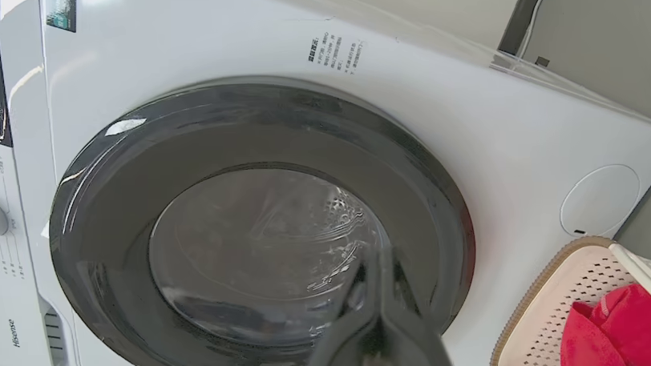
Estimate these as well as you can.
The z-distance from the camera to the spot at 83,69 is 39.6 centimeters.
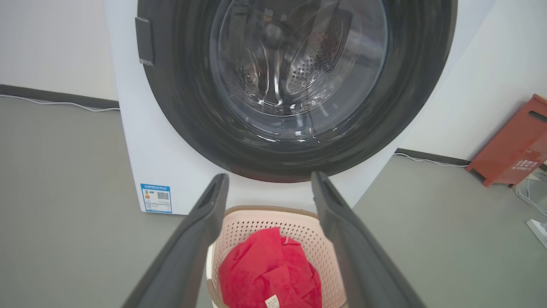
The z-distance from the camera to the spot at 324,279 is 49.6 centimeters.
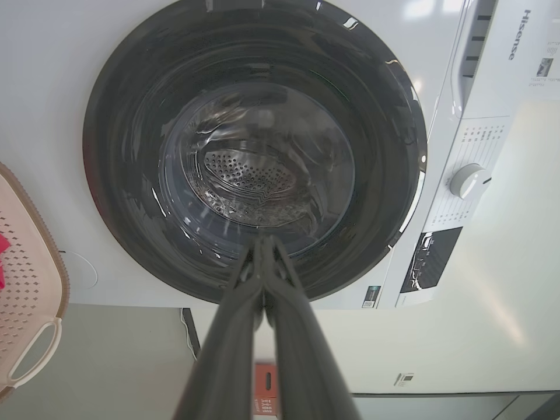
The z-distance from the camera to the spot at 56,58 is 33.2 centimeters.
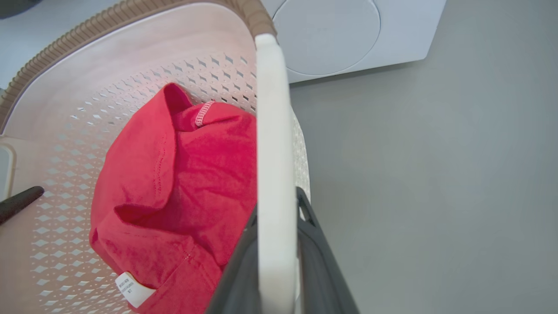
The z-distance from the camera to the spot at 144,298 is 16.2 centimeters.
